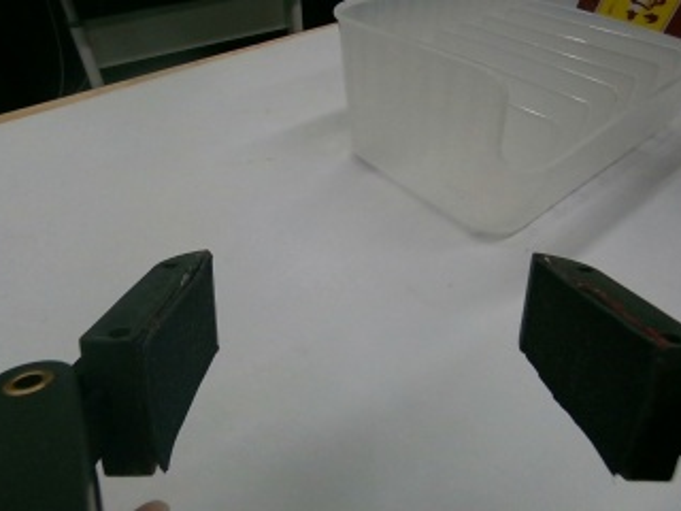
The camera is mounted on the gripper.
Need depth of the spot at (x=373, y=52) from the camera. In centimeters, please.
24.0 centimeters
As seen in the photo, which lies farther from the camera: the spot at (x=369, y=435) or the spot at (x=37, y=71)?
the spot at (x=37, y=71)
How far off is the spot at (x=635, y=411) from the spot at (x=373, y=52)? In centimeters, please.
21.5 centimeters
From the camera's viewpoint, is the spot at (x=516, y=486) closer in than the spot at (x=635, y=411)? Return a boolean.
false
